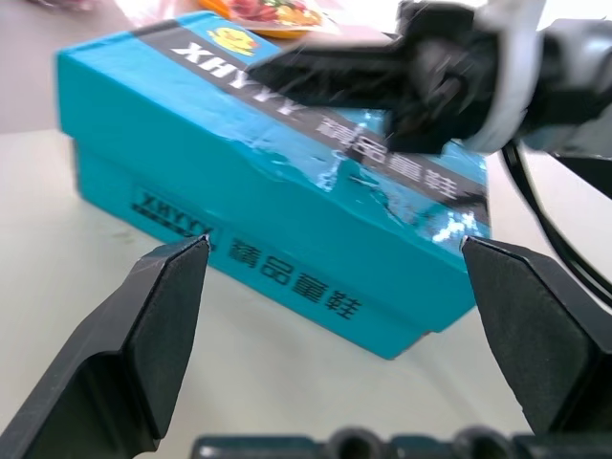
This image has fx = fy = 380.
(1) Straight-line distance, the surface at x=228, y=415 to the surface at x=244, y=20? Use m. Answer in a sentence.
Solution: As the crow flies, the surface at x=228, y=415 to the surface at x=244, y=20 is 0.464 m.
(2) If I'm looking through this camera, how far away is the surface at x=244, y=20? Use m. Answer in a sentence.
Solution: The surface at x=244, y=20 has a depth from the camera of 0.471 m.
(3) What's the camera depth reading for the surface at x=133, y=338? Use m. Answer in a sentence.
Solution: The camera is separated from the surface at x=133, y=338 by 0.061 m.
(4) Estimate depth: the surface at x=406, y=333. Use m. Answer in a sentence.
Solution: The photo places the surface at x=406, y=333 at a depth of 0.199 m.
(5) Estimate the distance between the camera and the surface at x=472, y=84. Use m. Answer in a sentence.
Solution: In this image, the depth of the surface at x=472, y=84 is roughly 0.153 m.
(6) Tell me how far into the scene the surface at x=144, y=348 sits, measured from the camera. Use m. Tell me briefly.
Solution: The surface at x=144, y=348 sits 0.063 m from the camera.
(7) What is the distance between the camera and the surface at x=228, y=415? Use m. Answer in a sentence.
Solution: Relative to the camera, the surface at x=228, y=415 sits at a depth of 0.167 m.
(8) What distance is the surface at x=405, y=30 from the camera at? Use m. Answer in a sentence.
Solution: The distance from the camera to the surface at x=405, y=30 is 0.159 m.
